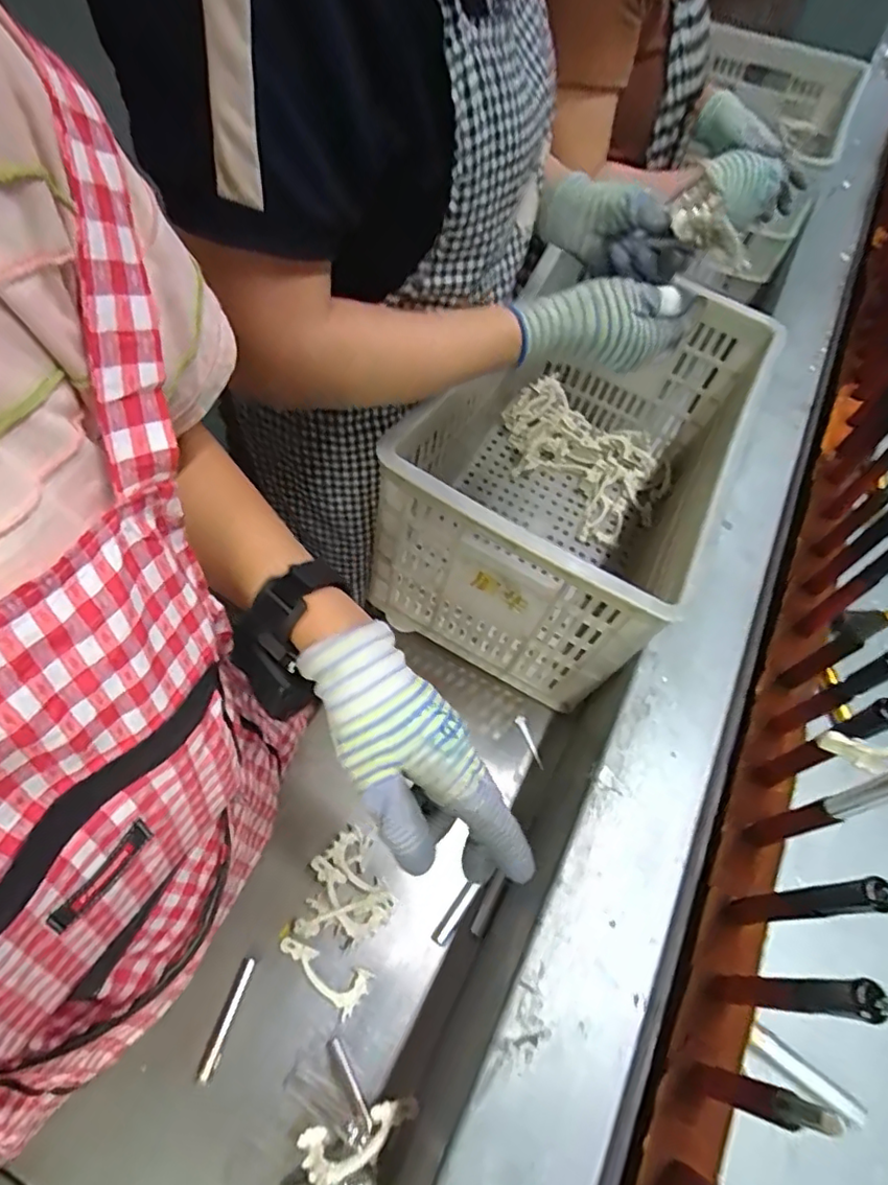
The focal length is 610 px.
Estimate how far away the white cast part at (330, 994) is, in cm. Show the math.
Edge pixels: (284, 935), (353, 1012)
Actual span ~ 9.4 cm
Span in the image = sqrt((353 - 284)**2 + (1012 - 935)**2) = 103 px
Depth = focal length * actual span / span in the image = 610 * 9.4 / 103 = 55.7 cm
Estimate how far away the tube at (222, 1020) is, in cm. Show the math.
Edge pixels: (250, 956), (200, 1085)
Actual span ~ 12.2 cm
Span in the image = sqrt((250 - 200)**2 + (1085 - 956)**2) = 138 px
Depth = focal length * actual span / span in the image = 610 * 12.2 / 138 = 53.9 cm
